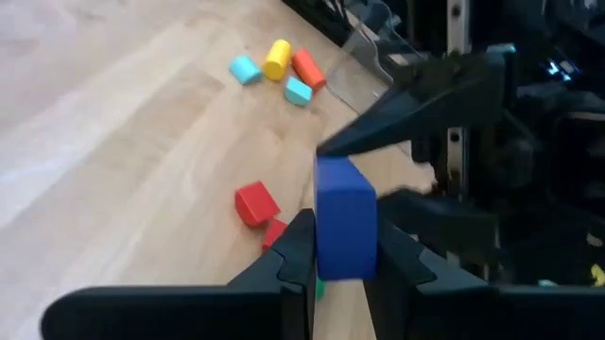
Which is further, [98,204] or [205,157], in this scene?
[205,157]

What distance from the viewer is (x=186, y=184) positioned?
27.9 cm

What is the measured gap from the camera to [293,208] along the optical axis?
0.332m

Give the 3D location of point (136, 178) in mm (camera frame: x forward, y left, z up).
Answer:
(256, 142, -4)

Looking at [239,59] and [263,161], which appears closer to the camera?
[263,161]

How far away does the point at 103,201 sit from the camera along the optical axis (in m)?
0.233

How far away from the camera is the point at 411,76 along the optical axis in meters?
0.157

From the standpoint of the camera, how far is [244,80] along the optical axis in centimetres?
38.2

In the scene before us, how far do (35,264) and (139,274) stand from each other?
0.199ft

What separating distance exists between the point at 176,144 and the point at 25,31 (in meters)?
0.158

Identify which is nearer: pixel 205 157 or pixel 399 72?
pixel 399 72

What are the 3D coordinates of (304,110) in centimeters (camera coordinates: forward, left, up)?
(42.9, 0.0, 8.6)

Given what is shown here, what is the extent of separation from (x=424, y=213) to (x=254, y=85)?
30.9 cm

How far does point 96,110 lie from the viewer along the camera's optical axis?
266 mm

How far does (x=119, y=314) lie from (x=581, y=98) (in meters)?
0.200

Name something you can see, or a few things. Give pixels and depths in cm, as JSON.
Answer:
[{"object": "blue bar block", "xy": [345, 222], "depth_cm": 8.0}]

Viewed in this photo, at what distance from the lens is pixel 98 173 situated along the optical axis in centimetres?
24.2

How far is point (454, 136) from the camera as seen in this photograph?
165 millimetres
